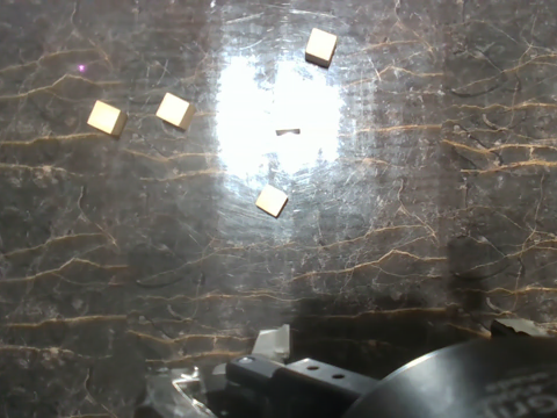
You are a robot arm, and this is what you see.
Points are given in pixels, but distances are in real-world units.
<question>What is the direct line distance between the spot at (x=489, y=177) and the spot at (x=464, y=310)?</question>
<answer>4.3 in</answer>
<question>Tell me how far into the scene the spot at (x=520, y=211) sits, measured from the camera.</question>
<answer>16.4 in</answer>
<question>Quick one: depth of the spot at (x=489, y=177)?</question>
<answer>16.4 in</answer>
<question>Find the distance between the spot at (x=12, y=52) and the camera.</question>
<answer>16.9 in</answer>
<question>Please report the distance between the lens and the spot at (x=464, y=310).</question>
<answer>16.5 in</answer>
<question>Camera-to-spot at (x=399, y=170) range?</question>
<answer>16.5 in</answer>
